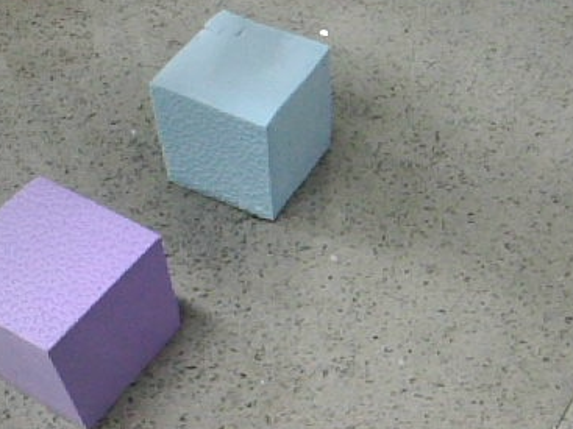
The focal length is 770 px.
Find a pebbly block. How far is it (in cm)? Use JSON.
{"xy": [242, 103], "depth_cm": 32.7}
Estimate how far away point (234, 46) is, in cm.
34.9
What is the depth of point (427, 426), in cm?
30.4
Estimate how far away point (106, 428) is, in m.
0.30
